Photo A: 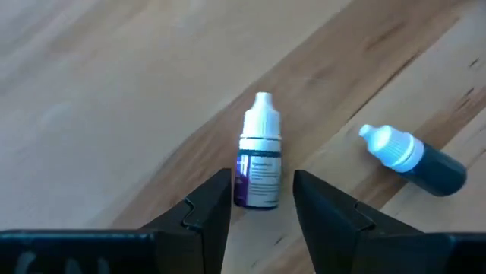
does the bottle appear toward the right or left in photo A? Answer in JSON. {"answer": "right"}
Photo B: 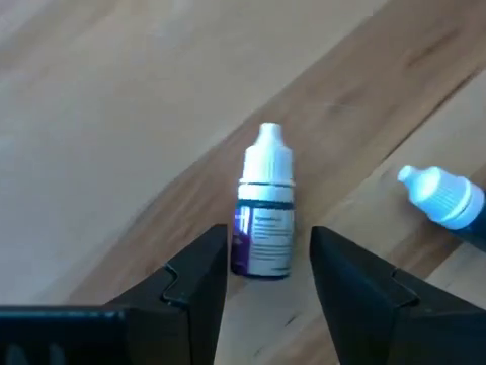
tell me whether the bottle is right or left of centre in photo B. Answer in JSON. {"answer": "right"}
